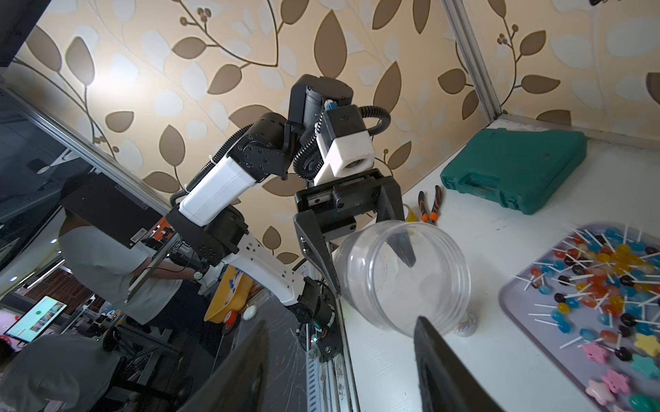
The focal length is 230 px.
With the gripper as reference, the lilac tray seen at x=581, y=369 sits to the right.
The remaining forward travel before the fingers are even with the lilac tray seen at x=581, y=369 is 12 centimeters.
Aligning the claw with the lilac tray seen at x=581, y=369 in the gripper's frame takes 32 centimeters to the right and 23 centimeters down.
